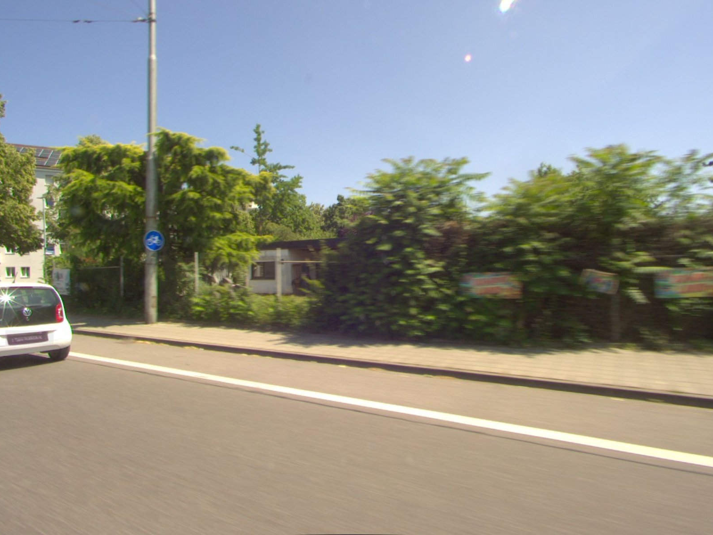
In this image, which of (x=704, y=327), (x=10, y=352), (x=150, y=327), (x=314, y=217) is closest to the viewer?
(x=10, y=352)

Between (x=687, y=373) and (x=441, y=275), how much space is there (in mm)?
4549

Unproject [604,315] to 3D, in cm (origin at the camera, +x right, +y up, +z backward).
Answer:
(508, -95, -904)

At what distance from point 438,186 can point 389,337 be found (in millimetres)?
3489

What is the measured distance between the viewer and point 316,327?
1075 cm

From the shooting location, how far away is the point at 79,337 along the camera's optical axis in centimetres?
782

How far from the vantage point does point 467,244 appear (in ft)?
32.0

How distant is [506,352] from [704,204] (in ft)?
16.2

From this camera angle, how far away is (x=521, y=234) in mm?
9031

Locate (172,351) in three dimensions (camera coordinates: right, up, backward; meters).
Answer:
(-4.00, -1.76, -9.37)

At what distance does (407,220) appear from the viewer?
9.64 m

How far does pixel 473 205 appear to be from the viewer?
10.0m

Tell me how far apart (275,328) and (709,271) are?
941cm

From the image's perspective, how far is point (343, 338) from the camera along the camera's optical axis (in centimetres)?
1013

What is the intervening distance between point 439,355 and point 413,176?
12.6ft

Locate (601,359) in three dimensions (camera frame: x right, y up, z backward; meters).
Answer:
(4.29, -1.55, -7.74)

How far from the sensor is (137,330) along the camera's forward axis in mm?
12175

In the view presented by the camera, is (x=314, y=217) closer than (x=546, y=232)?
No

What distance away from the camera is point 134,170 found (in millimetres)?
15630

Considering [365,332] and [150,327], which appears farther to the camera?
[150,327]

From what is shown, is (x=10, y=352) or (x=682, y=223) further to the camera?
(x=682, y=223)

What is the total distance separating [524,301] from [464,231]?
190 cm

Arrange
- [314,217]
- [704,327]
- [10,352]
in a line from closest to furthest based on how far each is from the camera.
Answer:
[10,352] < [704,327] < [314,217]
